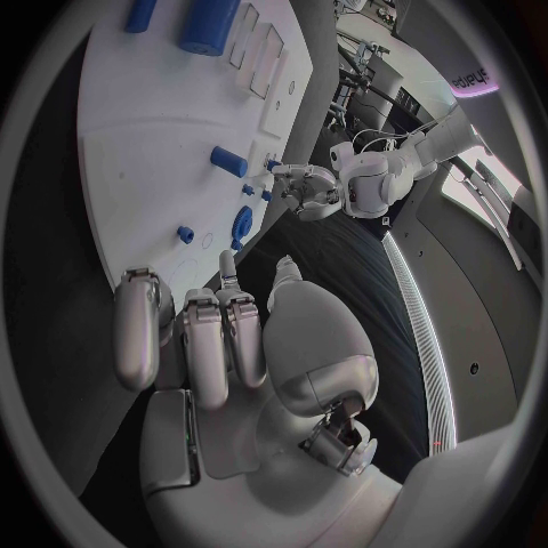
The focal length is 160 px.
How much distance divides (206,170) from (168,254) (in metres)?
0.08

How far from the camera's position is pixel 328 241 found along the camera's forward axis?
4.980ft

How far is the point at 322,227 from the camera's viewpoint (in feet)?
5.40

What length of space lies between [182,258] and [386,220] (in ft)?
11.22

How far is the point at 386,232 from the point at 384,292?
1.64 meters

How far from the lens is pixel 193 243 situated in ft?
0.62

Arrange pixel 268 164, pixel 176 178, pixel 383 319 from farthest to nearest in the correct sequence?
1. pixel 383 319
2. pixel 268 164
3. pixel 176 178

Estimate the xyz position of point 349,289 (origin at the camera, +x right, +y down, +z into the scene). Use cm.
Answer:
(69.9, 10.9, 123.1)

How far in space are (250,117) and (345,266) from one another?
1.46 meters

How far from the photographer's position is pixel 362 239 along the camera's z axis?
2075 millimetres

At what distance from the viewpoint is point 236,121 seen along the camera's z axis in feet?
0.48

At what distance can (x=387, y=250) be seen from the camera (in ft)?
7.64

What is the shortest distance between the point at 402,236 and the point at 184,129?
10.349 feet

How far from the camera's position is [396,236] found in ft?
7.41

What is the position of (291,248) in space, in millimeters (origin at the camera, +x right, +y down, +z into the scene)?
(173, -160, 1192)

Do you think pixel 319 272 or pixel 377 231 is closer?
pixel 319 272

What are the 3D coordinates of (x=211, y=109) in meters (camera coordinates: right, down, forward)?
(-0.054, -0.124, 0.107)

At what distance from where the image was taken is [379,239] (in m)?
2.54

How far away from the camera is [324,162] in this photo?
1.17 m

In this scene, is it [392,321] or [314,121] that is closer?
[314,121]

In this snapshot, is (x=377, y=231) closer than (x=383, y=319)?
No

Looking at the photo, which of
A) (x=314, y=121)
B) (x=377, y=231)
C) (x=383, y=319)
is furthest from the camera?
(x=377, y=231)

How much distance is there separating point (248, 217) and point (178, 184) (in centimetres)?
18.8
